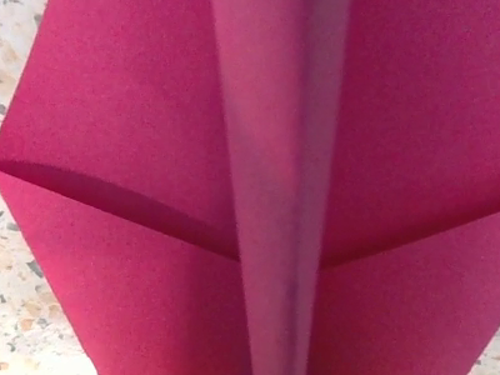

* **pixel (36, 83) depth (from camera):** 8cm.
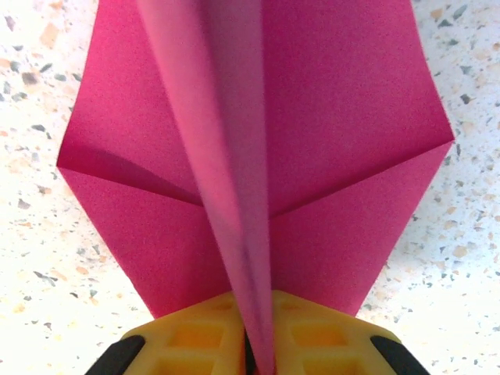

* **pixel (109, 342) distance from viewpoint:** 10cm.
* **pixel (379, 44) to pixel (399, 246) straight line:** 6cm.
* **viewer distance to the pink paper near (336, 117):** 8cm.
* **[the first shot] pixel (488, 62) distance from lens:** 8cm.
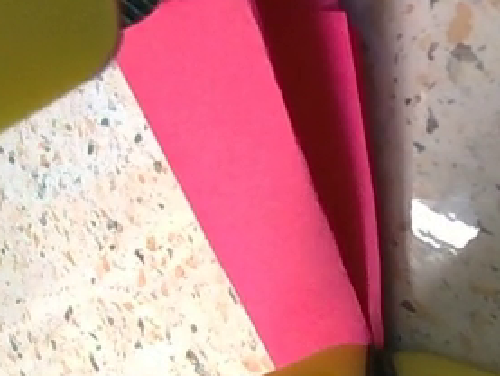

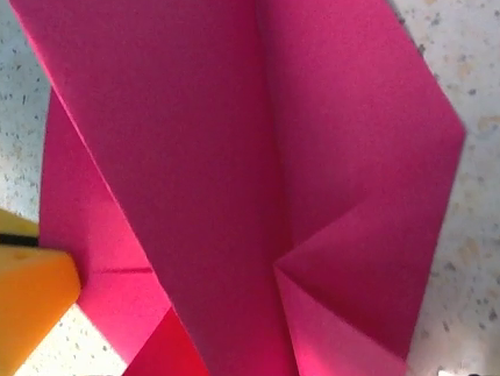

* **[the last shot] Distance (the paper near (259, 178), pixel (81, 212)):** 6cm.
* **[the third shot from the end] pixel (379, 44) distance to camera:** 7cm.
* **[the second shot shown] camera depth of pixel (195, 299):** 9cm.
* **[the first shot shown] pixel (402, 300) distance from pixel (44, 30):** 7cm.
